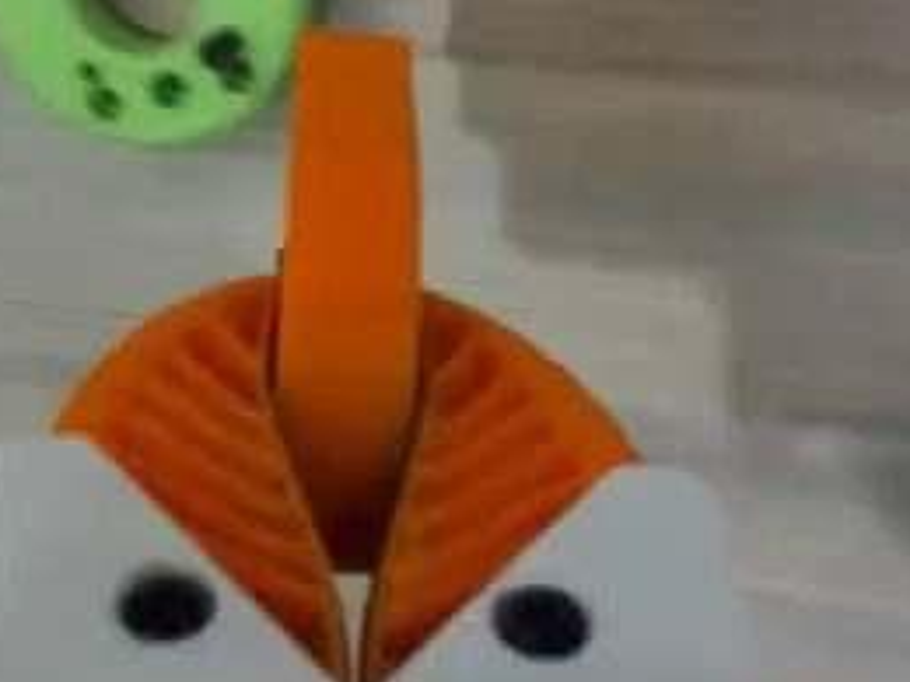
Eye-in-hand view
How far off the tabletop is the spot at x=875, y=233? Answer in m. Approx. 0.000 m.
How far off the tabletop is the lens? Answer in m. Approx. 0.320 m.
